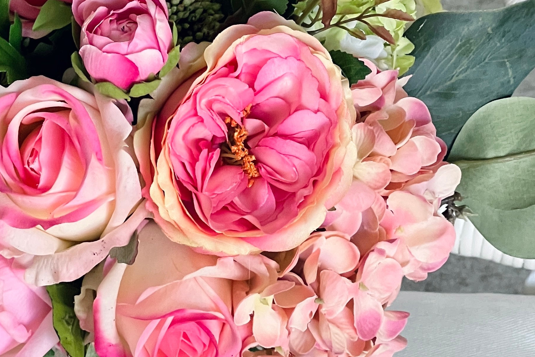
the pink ranunculus at pixel (247, 141) range from camera:
0.49 metres.
the surface at (159, 299) camera range:
0.50 metres.
camera-to-surface at (81, 246) distance:
0.49 metres.
depth of the surface at (242, 120):
0.49 metres.
dist the pink ranunculus at pixel (247, 141) to the surface at (159, 299):
0.06 metres.
Euclidean distance the surface at (71, 336) to the surface at (242, 120):
0.10 metres.
